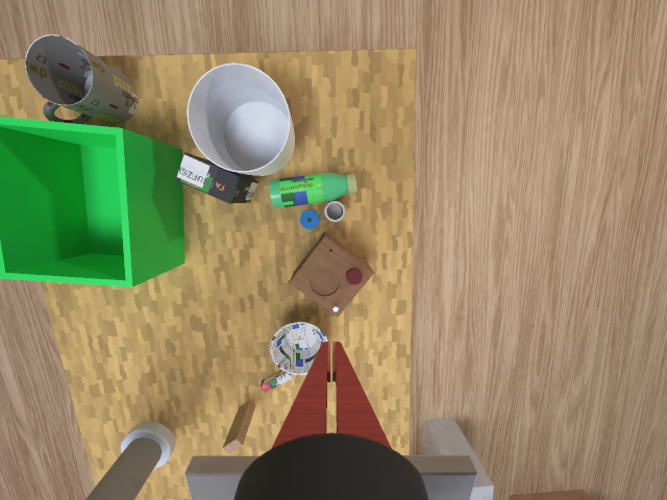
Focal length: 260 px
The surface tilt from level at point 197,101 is 89°.
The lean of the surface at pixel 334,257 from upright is 89°.
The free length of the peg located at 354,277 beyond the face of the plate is 9 mm.
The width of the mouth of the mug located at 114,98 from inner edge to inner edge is 74 mm.
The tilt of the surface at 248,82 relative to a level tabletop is 88°.
